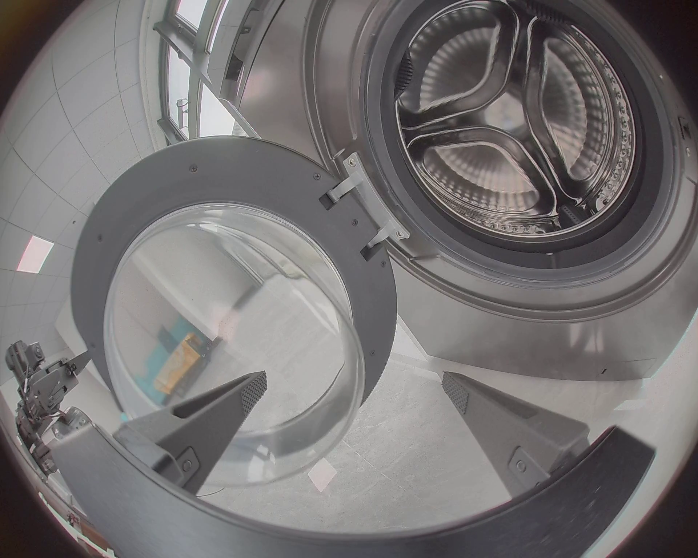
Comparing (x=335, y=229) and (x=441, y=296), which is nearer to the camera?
(x=335, y=229)

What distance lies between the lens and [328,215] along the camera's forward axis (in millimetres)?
207

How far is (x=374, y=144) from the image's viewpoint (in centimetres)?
17.2

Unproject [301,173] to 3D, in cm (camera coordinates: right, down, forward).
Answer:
(-5.1, -11.4, 18.6)

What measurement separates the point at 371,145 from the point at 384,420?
59.8 centimetres

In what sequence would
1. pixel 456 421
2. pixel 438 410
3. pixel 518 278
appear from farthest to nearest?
pixel 438 410, pixel 456 421, pixel 518 278

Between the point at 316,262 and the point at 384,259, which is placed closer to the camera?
the point at 316,262

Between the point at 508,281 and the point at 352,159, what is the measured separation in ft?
0.796

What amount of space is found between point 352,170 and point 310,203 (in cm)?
7.0

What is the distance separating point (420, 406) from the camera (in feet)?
1.356

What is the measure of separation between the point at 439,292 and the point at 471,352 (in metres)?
0.206

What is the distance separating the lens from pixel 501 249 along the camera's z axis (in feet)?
0.652

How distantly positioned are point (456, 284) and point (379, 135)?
218 mm

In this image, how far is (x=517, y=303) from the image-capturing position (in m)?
0.203

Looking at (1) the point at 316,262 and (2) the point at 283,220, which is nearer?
(2) the point at 283,220

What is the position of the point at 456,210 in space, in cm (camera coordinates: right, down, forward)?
(15.4, -9.7, 23.9)

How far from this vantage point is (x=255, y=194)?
17.2 cm

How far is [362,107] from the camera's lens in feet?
0.478

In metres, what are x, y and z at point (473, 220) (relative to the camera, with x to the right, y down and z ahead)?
(0.179, -0.084, 0.234)

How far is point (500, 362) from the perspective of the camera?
1.050 ft

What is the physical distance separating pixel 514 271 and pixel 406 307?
219 mm

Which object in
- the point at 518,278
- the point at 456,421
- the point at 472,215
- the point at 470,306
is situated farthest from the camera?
the point at 456,421

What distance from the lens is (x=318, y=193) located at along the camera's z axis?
0.650 ft
